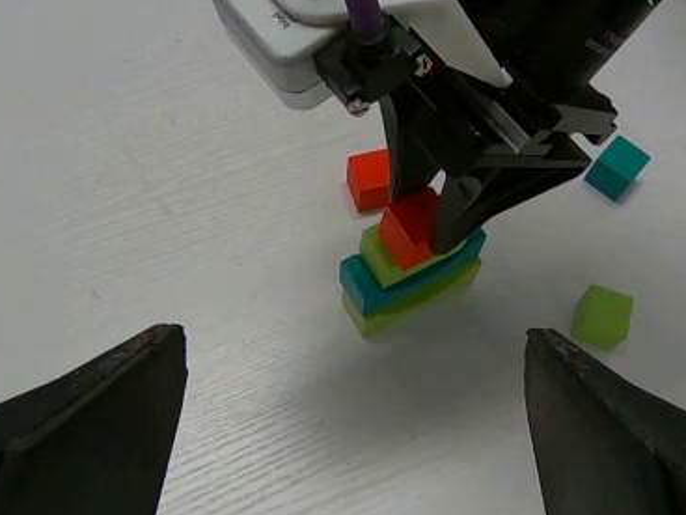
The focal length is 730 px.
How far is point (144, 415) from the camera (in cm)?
12.6
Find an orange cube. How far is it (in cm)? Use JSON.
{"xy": [368, 170], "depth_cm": 42.9}
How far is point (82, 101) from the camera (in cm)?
46.2
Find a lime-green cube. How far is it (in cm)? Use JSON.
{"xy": [604, 310], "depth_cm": 40.1}
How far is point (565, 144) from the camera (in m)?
0.29
